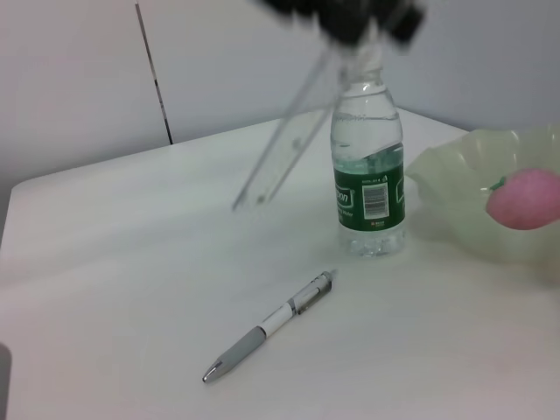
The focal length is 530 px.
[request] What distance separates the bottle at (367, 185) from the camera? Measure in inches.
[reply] 17.0
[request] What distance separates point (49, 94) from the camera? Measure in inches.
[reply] 29.8
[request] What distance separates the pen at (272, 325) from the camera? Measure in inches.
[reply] 15.1
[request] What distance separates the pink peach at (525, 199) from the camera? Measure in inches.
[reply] 16.7
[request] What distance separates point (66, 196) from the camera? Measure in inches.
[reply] 27.5
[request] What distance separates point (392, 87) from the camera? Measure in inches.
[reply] 34.2
